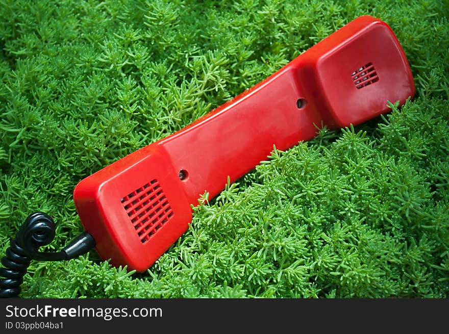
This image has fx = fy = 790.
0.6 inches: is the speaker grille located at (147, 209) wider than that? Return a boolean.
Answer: True
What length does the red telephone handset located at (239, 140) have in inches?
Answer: 8.4 inches.
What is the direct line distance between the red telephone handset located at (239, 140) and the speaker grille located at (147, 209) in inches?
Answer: 2.8 inches.
